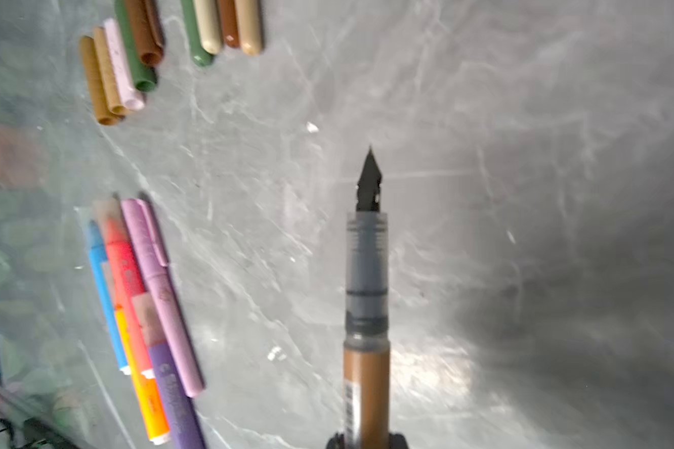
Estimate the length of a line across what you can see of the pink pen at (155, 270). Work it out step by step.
True span ≈ 13.4 cm
Endpoints: (133, 198), (194, 396)
Span in pixels = √((194 - 133)² + (396 - 198)²) = 207 px
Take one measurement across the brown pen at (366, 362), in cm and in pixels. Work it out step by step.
True span ≈ 1.1 cm
Endpoints: (343, 362), (389, 362)
Span in pixels = 389 - 343 = 46 px
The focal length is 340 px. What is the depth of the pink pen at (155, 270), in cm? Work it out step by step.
Depth = focal length · true span / span in pixels = 340 · 13.4 / 207 = 22.0 cm
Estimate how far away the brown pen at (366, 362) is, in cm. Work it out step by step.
Depth = focal length · true span / span in pixels = 340 · 1.1 / 46 = 8.1 cm
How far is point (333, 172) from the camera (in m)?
0.156
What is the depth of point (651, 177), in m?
0.098
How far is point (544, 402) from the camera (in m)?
0.118
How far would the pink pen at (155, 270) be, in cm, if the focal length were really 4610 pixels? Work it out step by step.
Depth = focal length · true span / span in pixels = 4610 · 13.4 / 207 = 298.4 cm
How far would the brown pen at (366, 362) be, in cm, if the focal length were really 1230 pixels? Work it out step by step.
Depth = focal length · true span / span in pixels = 1230 · 1.1 / 46 = 29.4 cm
